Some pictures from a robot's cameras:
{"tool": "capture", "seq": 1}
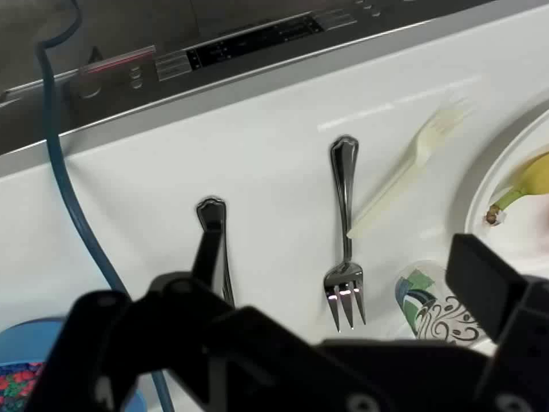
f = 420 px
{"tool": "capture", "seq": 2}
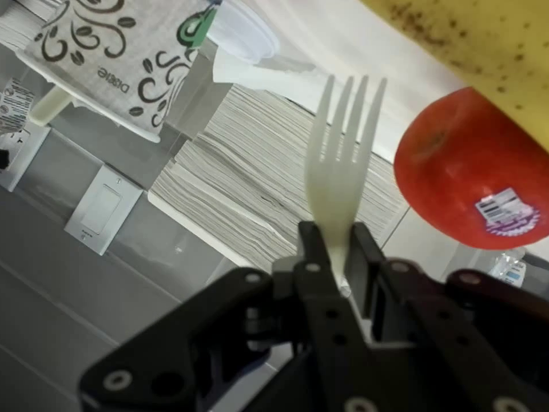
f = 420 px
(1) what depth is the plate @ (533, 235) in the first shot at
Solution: Roughly 0.467 m
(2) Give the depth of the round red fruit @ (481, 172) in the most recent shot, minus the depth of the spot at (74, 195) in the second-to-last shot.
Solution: -0.119 m
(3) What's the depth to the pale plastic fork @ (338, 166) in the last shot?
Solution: Roughly 0.168 m
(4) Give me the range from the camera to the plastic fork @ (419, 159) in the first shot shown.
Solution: Roughly 0.364 m
